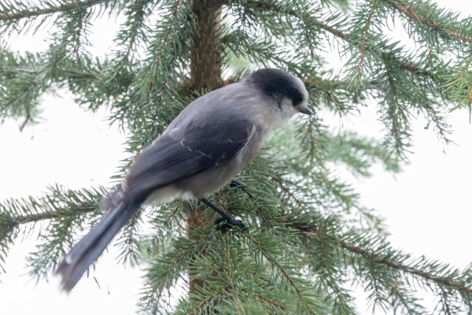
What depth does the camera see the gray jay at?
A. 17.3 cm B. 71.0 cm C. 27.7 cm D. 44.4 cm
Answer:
B.
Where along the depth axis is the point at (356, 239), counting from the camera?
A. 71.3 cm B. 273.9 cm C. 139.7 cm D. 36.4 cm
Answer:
A.
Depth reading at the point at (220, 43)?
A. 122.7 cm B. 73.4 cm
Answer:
B.
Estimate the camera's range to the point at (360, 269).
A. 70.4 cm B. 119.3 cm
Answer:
A.
